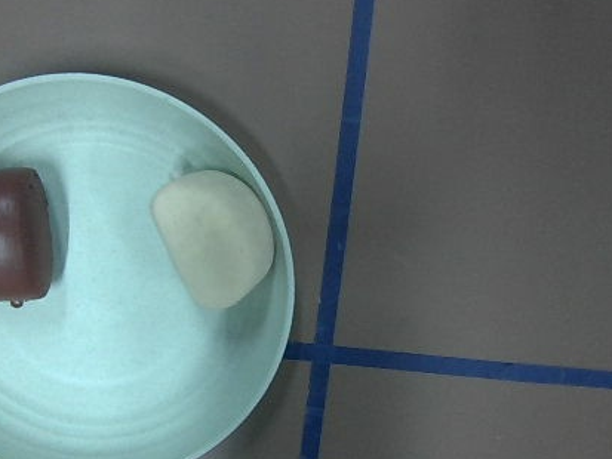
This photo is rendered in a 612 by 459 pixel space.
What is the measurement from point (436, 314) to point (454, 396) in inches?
1.83

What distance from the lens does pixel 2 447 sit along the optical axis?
335mm

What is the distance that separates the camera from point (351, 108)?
34.8 cm

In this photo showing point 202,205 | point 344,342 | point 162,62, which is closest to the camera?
point 202,205

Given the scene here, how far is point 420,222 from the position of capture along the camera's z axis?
0.358m

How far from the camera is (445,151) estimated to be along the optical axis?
0.355m

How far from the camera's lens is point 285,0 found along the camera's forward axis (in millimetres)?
340

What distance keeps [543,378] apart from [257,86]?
21.7 cm

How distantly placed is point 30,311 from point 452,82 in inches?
9.60

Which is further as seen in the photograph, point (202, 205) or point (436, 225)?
point (436, 225)

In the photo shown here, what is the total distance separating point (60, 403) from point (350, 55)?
0.232 meters

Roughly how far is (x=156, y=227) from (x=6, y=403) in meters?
0.120

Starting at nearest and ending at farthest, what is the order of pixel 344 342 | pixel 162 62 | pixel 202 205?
pixel 202 205 < pixel 162 62 < pixel 344 342

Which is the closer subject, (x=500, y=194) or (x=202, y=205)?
(x=202, y=205)

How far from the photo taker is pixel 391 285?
36.1 cm

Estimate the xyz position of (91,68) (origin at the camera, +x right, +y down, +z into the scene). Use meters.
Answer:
(-0.106, -0.079, 0.336)

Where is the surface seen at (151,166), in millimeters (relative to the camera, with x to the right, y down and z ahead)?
(-77, -31, 340)

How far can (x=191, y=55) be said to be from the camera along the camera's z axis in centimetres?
33.9

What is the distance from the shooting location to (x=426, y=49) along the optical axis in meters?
0.348

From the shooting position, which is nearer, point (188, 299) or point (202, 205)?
point (202, 205)

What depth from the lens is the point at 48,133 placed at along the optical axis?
0.333 meters

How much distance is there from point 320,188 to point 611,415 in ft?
0.667

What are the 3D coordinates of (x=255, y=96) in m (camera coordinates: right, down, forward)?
(-0.025, -0.066, 0.344)
